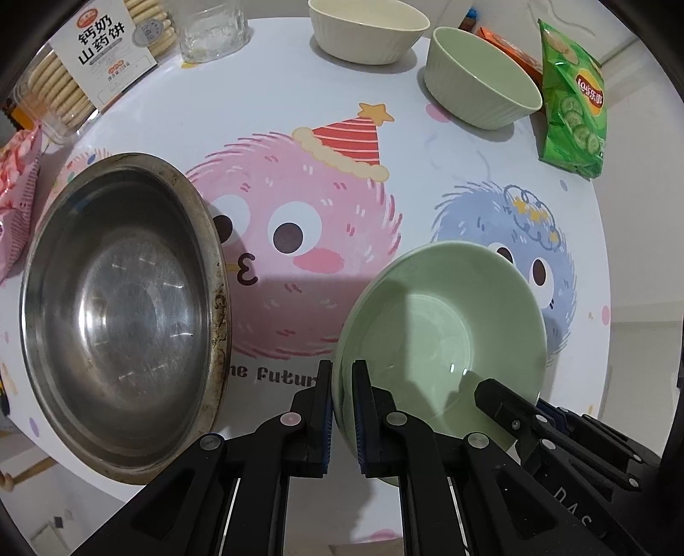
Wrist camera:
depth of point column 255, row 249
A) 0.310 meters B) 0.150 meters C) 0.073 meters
B)
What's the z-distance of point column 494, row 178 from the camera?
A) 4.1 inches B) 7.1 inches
B)
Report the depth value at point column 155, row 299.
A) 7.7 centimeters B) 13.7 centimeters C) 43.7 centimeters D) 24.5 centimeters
B)
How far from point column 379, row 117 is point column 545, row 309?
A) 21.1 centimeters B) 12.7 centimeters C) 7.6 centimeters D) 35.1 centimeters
A)
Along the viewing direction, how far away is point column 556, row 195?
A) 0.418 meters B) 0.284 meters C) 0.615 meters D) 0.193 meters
D)
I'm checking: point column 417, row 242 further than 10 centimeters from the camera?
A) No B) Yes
B)
